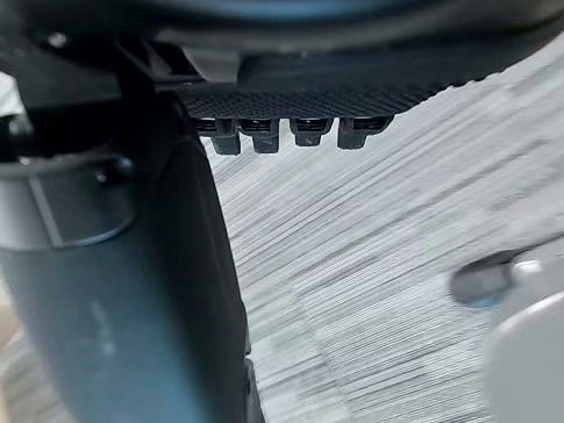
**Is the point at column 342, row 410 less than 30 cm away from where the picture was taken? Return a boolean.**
False

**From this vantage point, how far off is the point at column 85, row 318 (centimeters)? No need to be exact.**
About 5 cm

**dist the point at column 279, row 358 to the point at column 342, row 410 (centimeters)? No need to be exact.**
About 14 cm

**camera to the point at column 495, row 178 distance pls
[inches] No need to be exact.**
About 21 in

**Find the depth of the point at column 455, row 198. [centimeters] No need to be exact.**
About 55 cm

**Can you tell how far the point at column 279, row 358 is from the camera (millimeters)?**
About 662 mm

